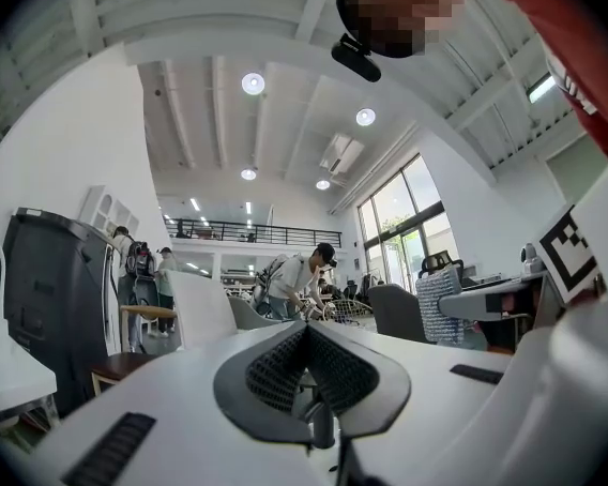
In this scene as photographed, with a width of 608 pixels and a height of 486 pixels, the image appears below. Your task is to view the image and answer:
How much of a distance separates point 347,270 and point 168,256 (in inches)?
233.69

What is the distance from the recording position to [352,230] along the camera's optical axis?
6.217m

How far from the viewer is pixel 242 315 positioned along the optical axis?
0.935m

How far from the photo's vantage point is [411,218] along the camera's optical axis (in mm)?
3932

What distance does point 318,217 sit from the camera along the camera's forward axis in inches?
262.41

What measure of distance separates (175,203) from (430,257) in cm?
775.7

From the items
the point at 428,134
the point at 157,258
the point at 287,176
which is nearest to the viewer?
the point at 157,258

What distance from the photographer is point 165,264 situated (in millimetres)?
2303

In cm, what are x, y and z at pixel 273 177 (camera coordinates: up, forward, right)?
(273.5, 634.1, -126.4)

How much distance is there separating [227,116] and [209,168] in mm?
2409

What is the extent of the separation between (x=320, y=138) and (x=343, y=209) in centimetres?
303.4

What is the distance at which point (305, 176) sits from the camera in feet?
20.534

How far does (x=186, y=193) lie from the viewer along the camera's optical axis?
17.363ft

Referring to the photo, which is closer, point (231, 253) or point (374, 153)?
point (374, 153)

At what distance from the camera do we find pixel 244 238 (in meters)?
5.874

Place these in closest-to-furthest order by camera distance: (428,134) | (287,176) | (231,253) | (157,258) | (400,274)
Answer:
(157,258) → (428,134) → (400,274) → (231,253) → (287,176)

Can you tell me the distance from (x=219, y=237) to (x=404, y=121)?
22.759 ft

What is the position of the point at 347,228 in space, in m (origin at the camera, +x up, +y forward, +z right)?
(0.598, 6.536, 1.797)

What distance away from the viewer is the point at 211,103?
3533mm

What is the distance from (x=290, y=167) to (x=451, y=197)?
5231mm

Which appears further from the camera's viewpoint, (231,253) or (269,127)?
(231,253)

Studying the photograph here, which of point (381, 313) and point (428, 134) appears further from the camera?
point (428, 134)

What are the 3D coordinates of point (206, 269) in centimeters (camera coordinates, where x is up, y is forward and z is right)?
(-102.7, 567.3, -380.3)
